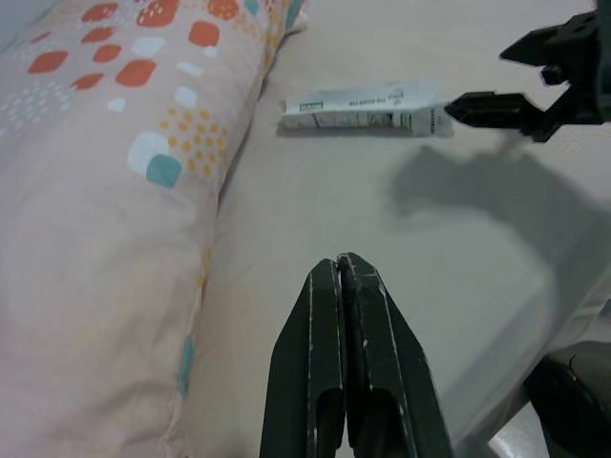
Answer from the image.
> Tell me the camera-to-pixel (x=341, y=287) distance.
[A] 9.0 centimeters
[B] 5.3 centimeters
A
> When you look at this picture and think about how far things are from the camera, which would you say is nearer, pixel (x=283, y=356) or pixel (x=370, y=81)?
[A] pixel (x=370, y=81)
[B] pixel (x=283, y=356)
B
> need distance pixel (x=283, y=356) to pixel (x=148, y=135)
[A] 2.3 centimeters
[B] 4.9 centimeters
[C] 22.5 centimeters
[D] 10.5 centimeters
C
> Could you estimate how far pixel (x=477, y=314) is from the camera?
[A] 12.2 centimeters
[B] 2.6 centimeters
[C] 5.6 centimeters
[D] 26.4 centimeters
D
